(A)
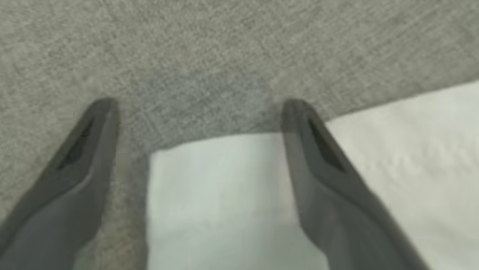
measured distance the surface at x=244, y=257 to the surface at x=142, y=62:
4.5 centimetres.
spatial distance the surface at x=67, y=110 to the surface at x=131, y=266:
3.4 centimetres.
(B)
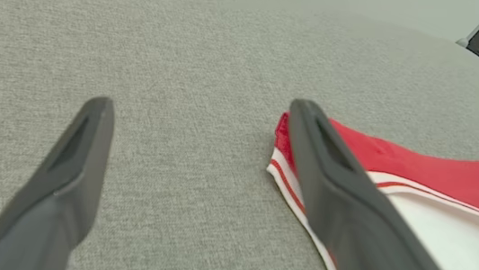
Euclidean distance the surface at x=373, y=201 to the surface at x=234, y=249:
13.6 centimetres.
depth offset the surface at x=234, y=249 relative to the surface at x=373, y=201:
12.7 centimetres.
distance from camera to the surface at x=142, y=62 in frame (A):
9.2 centimetres.
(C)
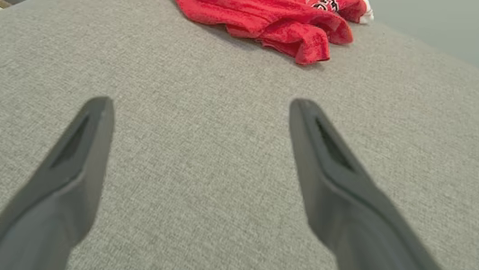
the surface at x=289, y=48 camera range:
36.2 centimetres.
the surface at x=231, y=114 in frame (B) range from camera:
27.0 centimetres.
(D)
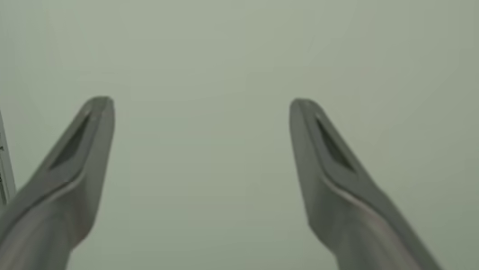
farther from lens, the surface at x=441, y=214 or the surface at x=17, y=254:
The surface at x=441, y=214.
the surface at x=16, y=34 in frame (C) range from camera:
28.9 centimetres.
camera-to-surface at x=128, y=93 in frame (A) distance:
9.1 centimetres.
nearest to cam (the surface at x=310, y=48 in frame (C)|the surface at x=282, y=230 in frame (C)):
The surface at x=282, y=230 in frame (C).
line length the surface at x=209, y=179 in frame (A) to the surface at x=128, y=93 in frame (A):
2.5 centimetres.
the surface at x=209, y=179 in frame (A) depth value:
9.0 centimetres.
